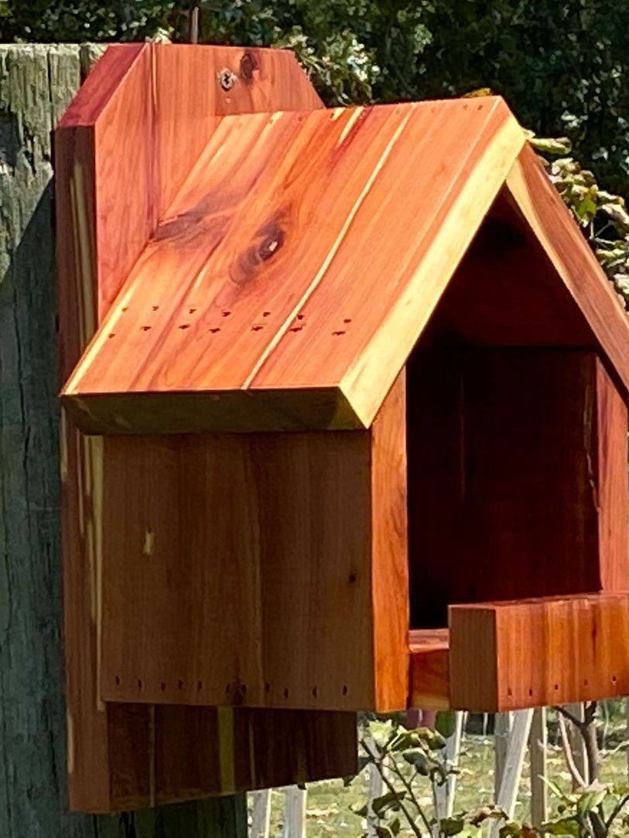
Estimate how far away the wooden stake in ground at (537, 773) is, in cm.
487.9
